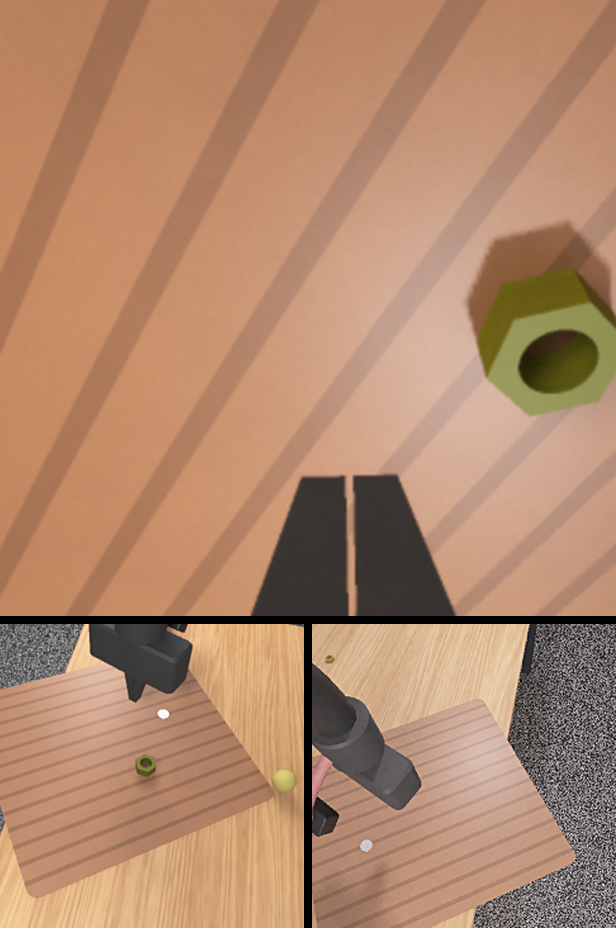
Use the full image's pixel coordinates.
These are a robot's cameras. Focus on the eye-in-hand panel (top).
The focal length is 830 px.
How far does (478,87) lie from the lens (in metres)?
0.185

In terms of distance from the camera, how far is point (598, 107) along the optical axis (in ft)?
0.615

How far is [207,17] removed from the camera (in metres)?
0.178

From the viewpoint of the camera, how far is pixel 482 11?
17.7cm

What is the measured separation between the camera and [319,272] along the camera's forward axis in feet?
0.692

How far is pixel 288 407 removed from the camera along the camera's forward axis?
23.5 cm

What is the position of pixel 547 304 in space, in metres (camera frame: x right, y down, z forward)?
(0.059, -0.001, 0.199)

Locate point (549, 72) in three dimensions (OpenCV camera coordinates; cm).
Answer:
(5.3, -5.1, 18.4)

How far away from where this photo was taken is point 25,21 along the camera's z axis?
17.9cm

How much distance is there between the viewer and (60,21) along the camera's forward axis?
179 millimetres
